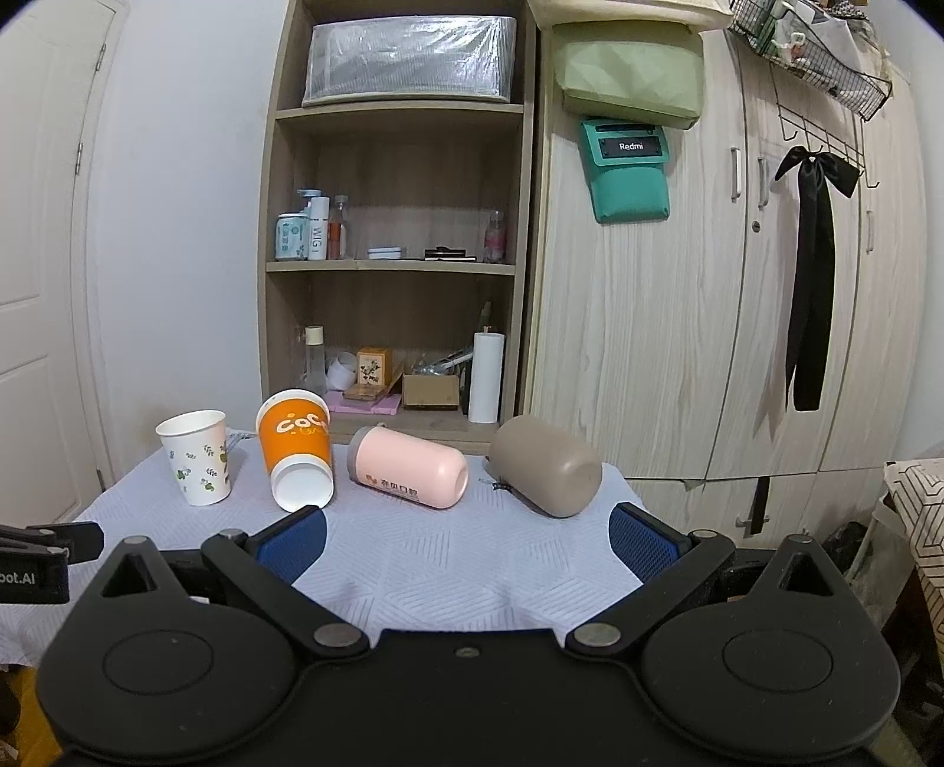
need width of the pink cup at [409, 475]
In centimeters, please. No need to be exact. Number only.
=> 6
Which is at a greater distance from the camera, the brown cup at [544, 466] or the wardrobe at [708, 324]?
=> wardrobe
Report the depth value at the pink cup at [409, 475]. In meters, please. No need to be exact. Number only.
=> 0.41
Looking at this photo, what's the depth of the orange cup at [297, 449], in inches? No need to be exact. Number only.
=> 15
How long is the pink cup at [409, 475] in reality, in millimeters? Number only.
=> 123
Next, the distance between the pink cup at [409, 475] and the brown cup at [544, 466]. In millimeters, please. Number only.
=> 127
